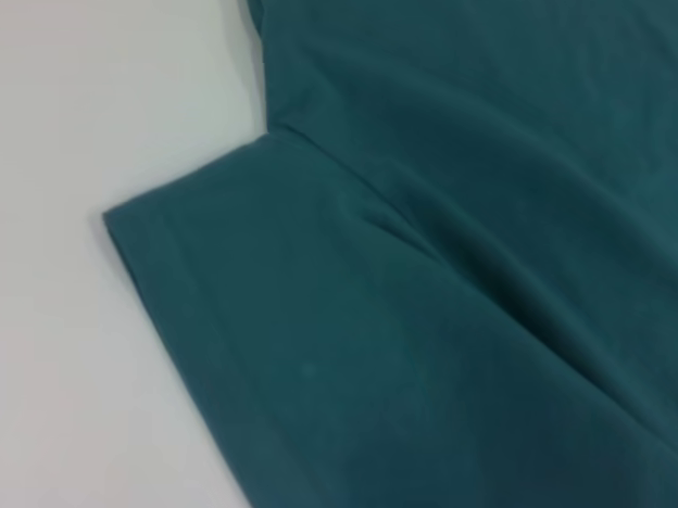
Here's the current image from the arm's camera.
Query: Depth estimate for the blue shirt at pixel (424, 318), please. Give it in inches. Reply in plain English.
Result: The camera is 9.6 inches from the blue shirt at pixel (424, 318).
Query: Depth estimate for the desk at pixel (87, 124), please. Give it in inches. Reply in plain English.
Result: The camera is 10.2 inches from the desk at pixel (87, 124).
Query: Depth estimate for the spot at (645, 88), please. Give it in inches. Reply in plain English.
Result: The camera is 13.5 inches from the spot at (645, 88).
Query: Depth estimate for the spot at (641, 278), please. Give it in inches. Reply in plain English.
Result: The camera is 11.1 inches from the spot at (641, 278).
